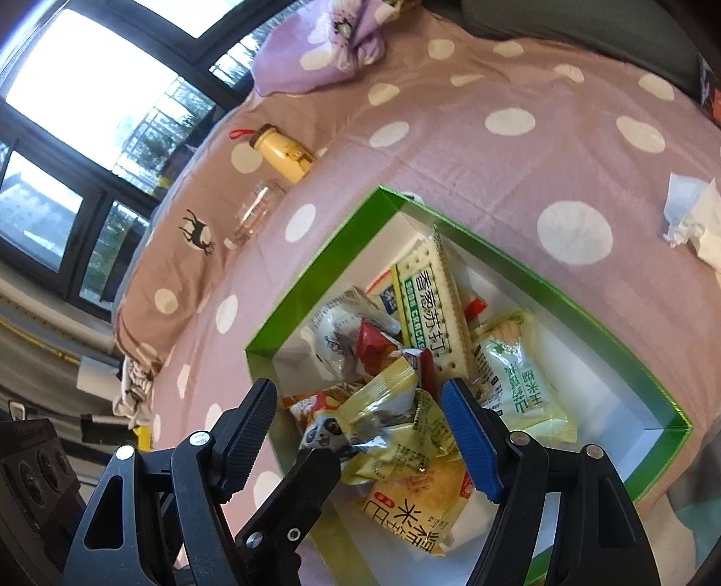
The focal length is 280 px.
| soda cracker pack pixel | (432, 305) |
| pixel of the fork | no fork visible |
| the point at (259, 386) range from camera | 96mm |
